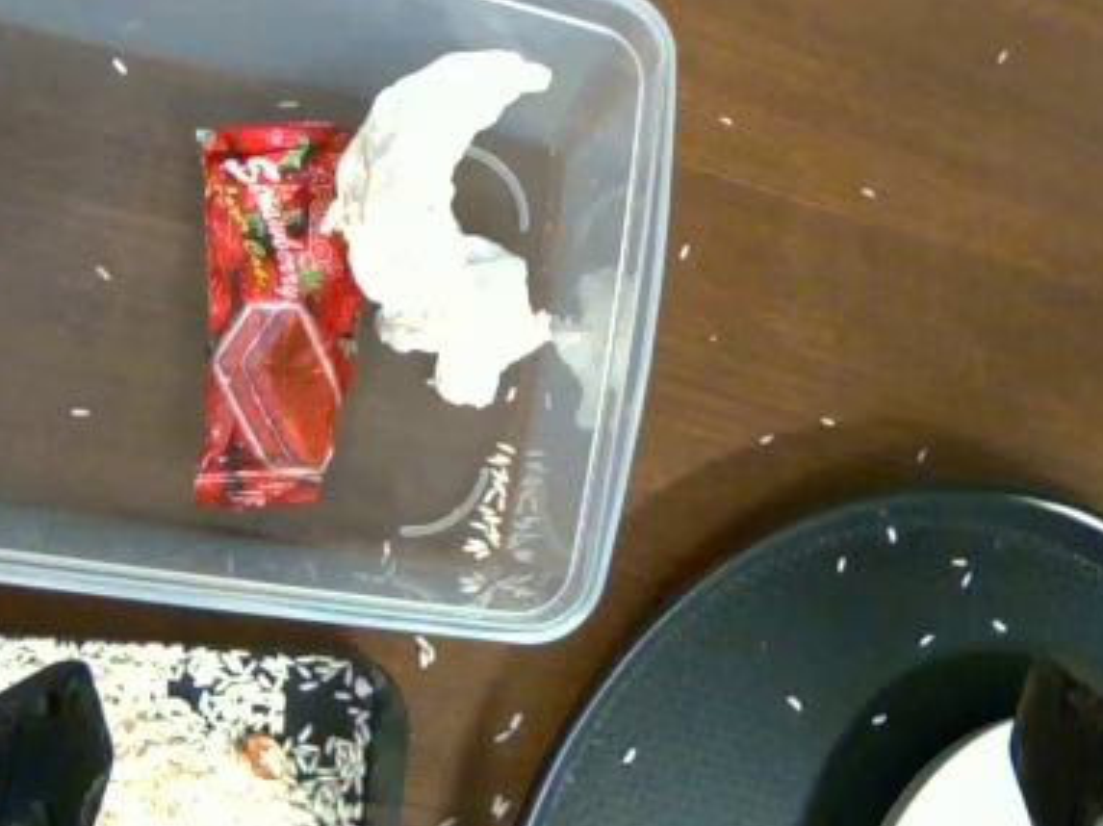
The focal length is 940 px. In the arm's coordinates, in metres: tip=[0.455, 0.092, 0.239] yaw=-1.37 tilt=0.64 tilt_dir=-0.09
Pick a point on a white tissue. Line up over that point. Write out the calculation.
White tissue: at (440, 278)
Where the gripper would land: (417, 571)
Gap right in the picture ≈ 0.003 m
Gap up in the picture ≈ 0.100 m
Picture right, in the arm's axes = (cos(yaw), sin(yaw)) = (cos(-1.37), sin(-1.37)) = (0.199, -0.980)
Picture up, in the arm's axes = (-sin(yaw), cos(yaw)) = (0.980, 0.199)
Move = gap right * picture right + gap up * picture up = 0.003 * (0.199, -0.980) + 0.100 * (0.980, 0.199) = (0.099, 0.017) m
New position = tip + move = (0.455, 0.092) + (0.099, 0.017) = (0.554, 0.109) m
Length of the move = sqrt(0.099^2 + 0.017^2) = 0.100 m
Lined up before the move (within 0.02 m)? 0.100 >= 0.02, so no
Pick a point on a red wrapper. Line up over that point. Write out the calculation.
Red wrapper: at (281, 278)
Where the gripper would land: (417, 571)
Gap right in the picture ≈ -0.051 m
Gap up in the picture ≈ 0.100 m
Picture right, in the arm's axes = (cos(yaw), sin(yaw)) = (cos(-1.37), sin(-1.37)) = (0.199, -0.980)
Picture up, in the arm's axes = (-sin(yaw), cos(yaw)) = (0.980, 0.199)
Move = gap right * picture right + gap up * picture up = -0.051 * (0.199, -0.980) + 0.100 * (0.980, 0.199) = (0.088, 0.070) m
New position = tip + move = (0.455, 0.092) + (0.088, 0.070) = (0.543, 0.162) m
Length of the move = sqrt(0.088^2 + 0.070^2) = 0.112 m
Lined up before the move (within 0.02 m)? 0.112 >= 0.02, so no
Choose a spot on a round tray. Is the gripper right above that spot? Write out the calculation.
Round tray: at (844, 648)
Where the gripper would land: (417, 571)
Gap right in the picture ≈ 0.164 m
Gap up in the picture ≈ -0.029 m
Picture right, in the arm's axes = (cos(yaw), sin(yaw)) = (cos(-1.37), sin(-1.37)) = (0.199, -0.980)
Picture up, in the arm's axes = (-sin(yaw), cos(yaw)) = (0.980, 0.199)
Move = gap right * picture right + gap up * picture up = 0.164 * (0.199, -0.980) + (-0.029) * (0.980, 0.199) = (0.004, -0.166) m
New position = tip + move = (0.455, 0.092) + (0.004, -0.166) = (0.459, -0.074) m
Length of the move = sqrt(0.004^2 + (-0.166)^2) = 0.166 m
Lined up (within 0.02 m)? 0.166 >= 0.02, so no
